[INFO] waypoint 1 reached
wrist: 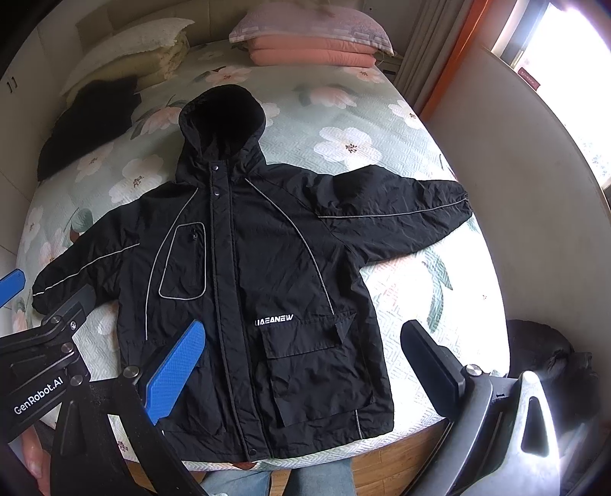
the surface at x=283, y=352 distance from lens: 381 mm
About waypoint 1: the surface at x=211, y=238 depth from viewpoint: 448 mm
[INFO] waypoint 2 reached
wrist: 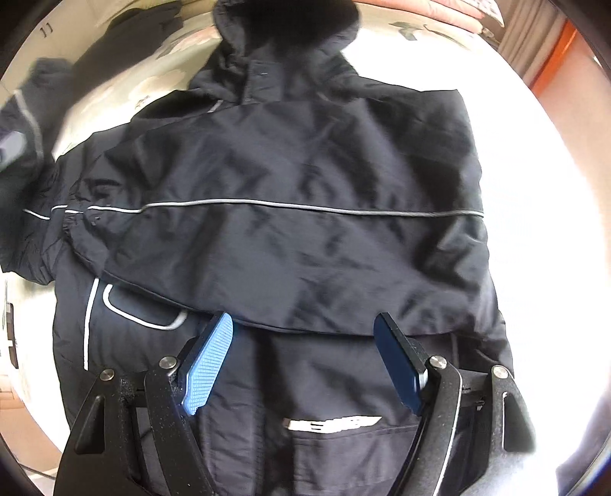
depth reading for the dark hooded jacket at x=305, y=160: 166 mm
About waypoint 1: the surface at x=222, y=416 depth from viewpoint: 331 mm
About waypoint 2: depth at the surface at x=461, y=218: 150 mm
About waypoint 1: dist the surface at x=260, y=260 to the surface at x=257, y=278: 36 mm
